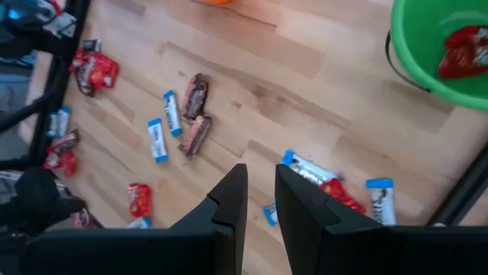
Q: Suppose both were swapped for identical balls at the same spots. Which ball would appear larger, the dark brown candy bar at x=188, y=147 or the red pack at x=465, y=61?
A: The red pack
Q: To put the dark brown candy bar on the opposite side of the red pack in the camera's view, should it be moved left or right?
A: Right
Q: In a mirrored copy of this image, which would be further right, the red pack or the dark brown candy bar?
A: The dark brown candy bar
